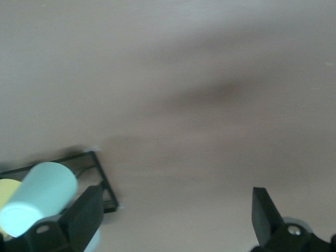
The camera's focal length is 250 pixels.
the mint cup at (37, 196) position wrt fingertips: left 20 centimetres, then down 8 centimetres, then forward 16 centimetres
